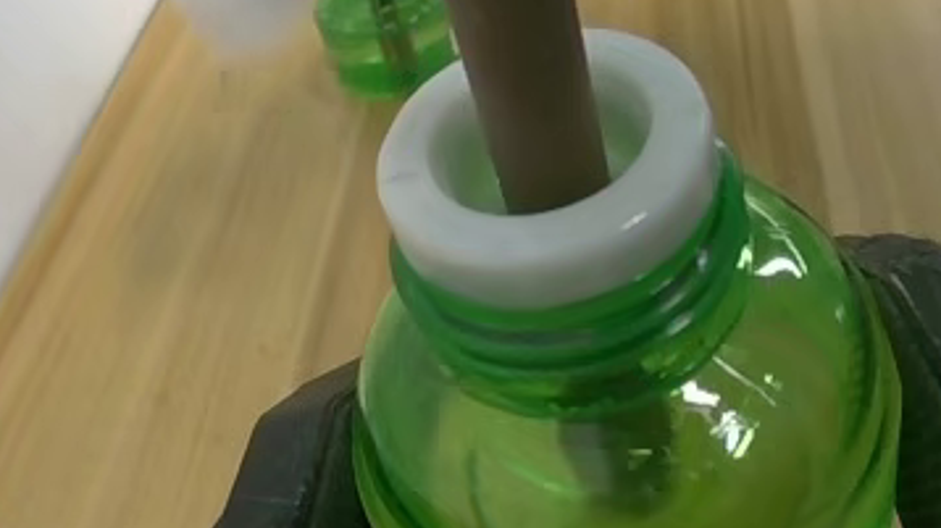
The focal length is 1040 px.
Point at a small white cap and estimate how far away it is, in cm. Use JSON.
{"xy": [576, 253], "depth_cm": 6.6}
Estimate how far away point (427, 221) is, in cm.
7.0
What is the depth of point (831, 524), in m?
0.08
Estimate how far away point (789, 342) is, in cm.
7.8
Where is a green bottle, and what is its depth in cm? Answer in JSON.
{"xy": [629, 392], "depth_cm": 7.3}
